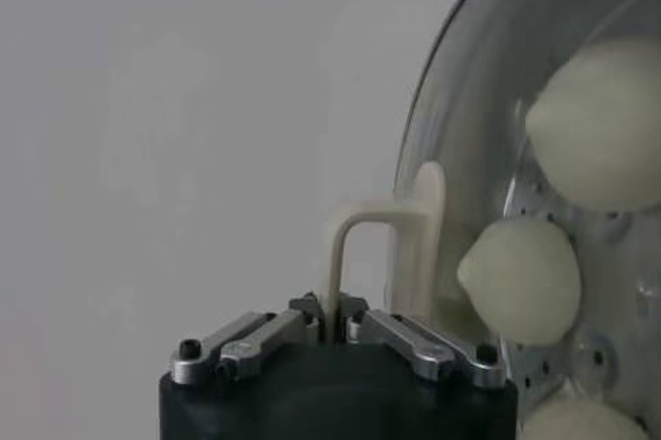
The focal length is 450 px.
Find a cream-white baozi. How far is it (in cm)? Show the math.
Location: (517, 265)
Edges: (477, 242), (575, 317)
Span in pixels = √((575 - 477)² + (317 - 242)²) = 123 px
True span ≈ 6.3 cm
Depth = focal length × true span / span in pixels = 450 × 6.3 / 123 = 23.0 cm
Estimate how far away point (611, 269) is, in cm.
21.8
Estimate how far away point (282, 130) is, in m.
0.449
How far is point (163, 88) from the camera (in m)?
0.433
